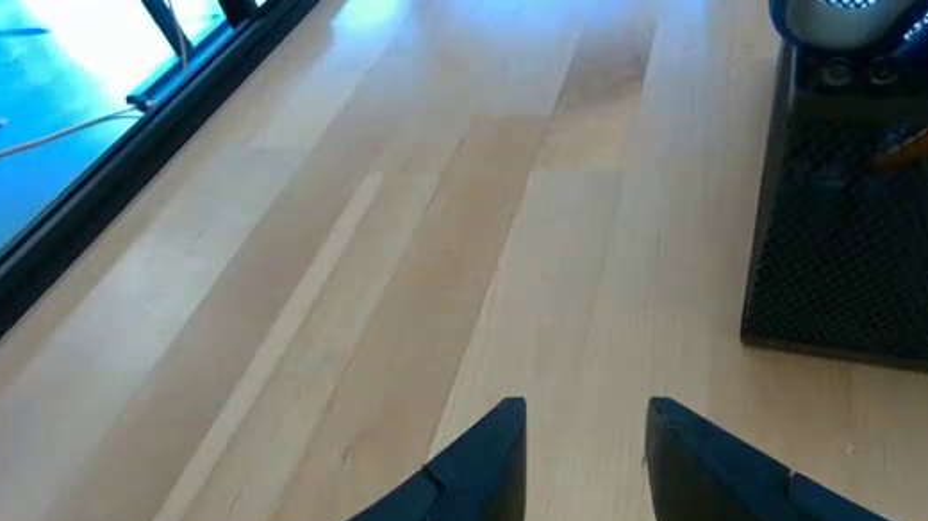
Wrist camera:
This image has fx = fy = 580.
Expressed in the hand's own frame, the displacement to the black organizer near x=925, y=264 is 4.1 inches to the right, 0.6 inches up and 2.7 inches forward.
